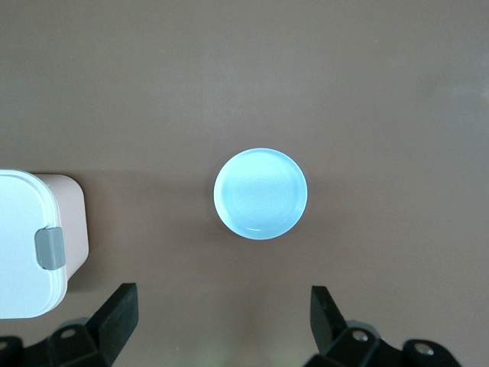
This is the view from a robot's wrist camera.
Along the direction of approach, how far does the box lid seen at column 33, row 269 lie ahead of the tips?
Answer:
28.2 centimeters
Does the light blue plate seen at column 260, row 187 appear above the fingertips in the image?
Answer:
yes
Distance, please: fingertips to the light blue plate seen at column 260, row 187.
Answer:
43.7 centimeters
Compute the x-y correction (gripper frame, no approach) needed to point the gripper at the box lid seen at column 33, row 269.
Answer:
left 31.6 centimeters / down 10.4 centimeters
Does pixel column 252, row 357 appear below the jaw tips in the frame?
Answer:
yes
